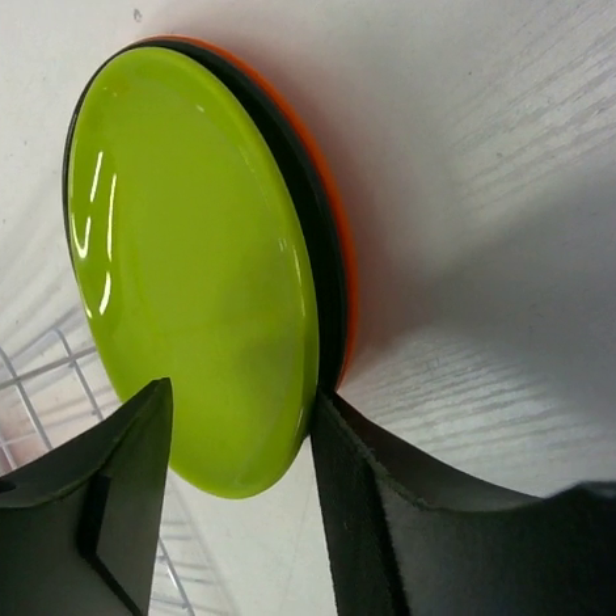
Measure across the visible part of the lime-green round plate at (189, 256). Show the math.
Real size ≈ 14.6 cm
Opposite edges: (135, 49), (251, 494)
Apparent size = √((251 - 135)² + (494 - 49)²) = 460 px
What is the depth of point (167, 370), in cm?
21.7
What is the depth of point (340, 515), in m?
0.10
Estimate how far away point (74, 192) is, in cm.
21.4
